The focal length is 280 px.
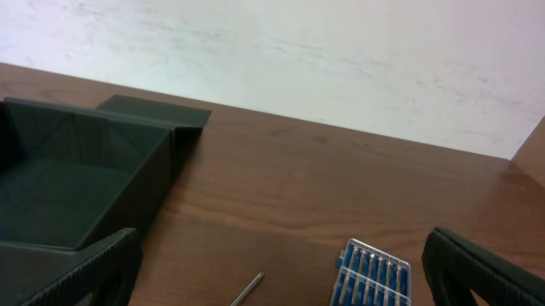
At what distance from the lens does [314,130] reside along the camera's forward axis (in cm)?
57.4

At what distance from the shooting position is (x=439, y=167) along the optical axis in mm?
529

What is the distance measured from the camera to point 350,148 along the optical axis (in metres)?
0.534

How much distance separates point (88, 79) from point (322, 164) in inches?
20.65

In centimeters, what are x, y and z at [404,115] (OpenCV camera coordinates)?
(27.3, -7.5, 56.1)

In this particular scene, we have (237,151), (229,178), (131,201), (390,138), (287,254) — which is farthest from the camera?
(390,138)

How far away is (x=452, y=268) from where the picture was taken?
7.0 centimetres

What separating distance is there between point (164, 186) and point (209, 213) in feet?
0.206

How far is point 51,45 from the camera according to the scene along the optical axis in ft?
1.836

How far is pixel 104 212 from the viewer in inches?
7.87

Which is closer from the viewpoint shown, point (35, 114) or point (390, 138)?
point (35, 114)

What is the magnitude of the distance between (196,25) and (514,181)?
680 mm

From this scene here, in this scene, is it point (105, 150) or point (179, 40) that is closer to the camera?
point (105, 150)

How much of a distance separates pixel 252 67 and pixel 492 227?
474mm

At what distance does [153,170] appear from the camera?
28.7 cm

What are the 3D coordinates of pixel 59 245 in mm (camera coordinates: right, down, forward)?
(-199, 89, 259)

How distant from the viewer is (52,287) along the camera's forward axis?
6.1 cm
